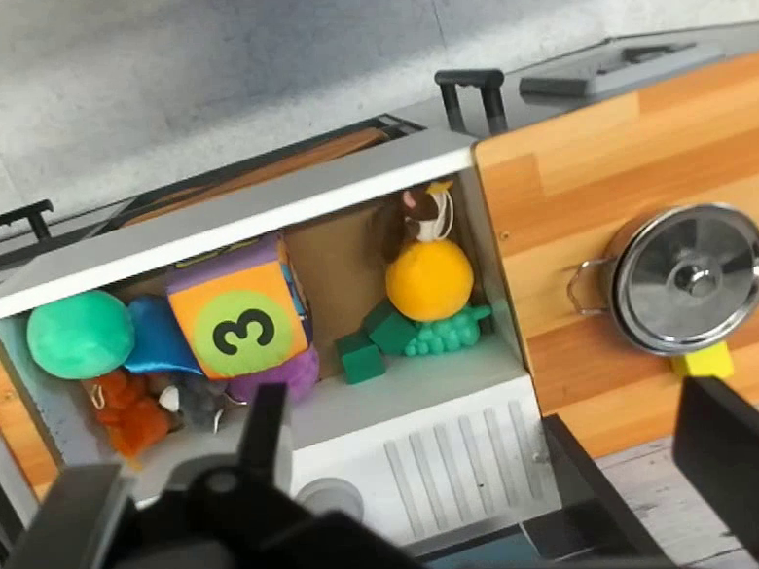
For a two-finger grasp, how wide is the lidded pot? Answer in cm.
9.7 centimeters.
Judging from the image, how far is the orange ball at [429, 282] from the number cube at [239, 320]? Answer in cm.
13.0 centimeters.
